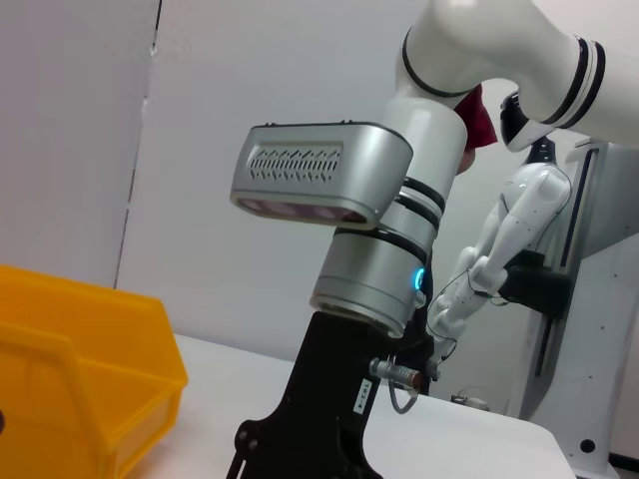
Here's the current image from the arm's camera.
Between pixel (526, 432) and pixel (533, 324), the greater distance from the camera belongs to pixel (533, 324).
The picture puts pixel (85, 411) at a depth of 15in.
The distance between the lens and pixel (43, 248) is 28in.
